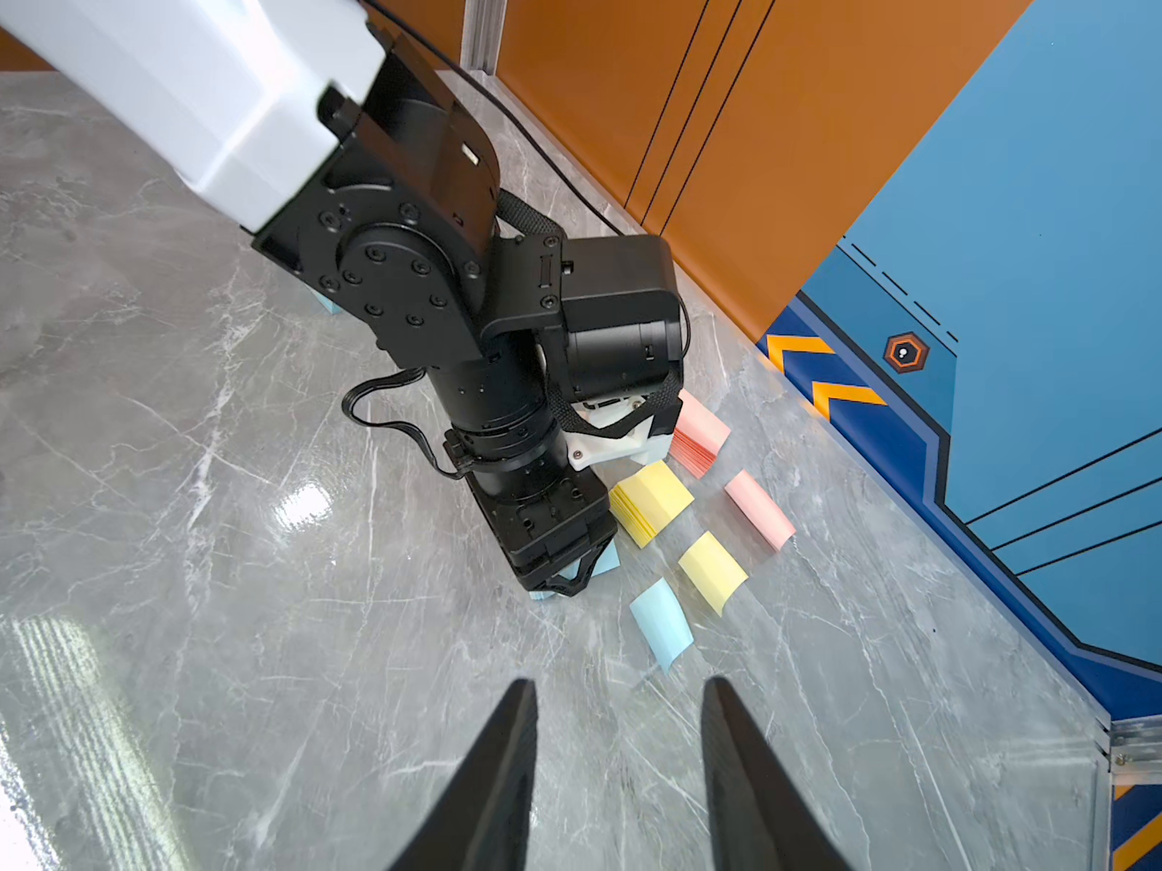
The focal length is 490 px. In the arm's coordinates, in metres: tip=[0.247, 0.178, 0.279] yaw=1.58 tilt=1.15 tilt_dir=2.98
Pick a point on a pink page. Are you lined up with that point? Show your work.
Pink page: pixel (749, 497)
Where the gripper would land if lowered straight down: (462, 787)
Error right in the image ≈ 0.232 m
Error up in the image ≈ 0.227 m
Image right, in the arm's axes = (cos(yaw), sin(yaw)) = (cos(1.58), sin(1.58)) = (-0.009, 1.000)
Image up, in the arm's axes = (-sin(yaw), cos(yaw)) = (-1.000, -0.009)
Move = error right × image right + error up × image up = 0.232 × (-0.009, 1.000) + 0.227 × (-1.000, -0.009) = (-0.229, 0.230) m
Target = tip + move = (0.247, 0.178) + (-0.229, 0.230) = (0.018, 0.408) m
Distance to move = √((-0.229)² + 0.230²) = 0.325 m
Lined up (within 0.02 m)? 0.325 ≥ 0.02, so no
